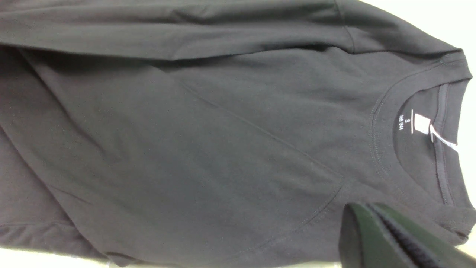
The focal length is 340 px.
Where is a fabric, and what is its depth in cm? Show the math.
Pixel: (200, 114)
Endpoints: (6, 133), (456, 133)
Apparent size = 456 - 6 = 450 px
Real size ≈ 47.4 cm
Distance = focal length × real size / apparent size = 340 × 47.4 / 450 = 35.8 cm
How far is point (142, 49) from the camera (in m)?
0.397
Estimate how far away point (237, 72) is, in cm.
39.5
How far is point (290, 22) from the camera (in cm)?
43.7
